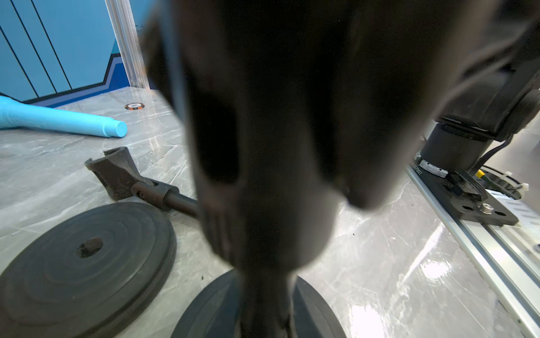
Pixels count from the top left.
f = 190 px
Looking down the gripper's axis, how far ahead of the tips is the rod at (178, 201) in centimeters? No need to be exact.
9
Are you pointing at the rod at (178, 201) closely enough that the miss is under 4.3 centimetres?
no
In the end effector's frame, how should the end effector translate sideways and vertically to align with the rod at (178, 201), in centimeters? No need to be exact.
left 9 and down 3
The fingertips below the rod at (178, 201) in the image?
yes
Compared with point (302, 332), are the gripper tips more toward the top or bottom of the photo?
top
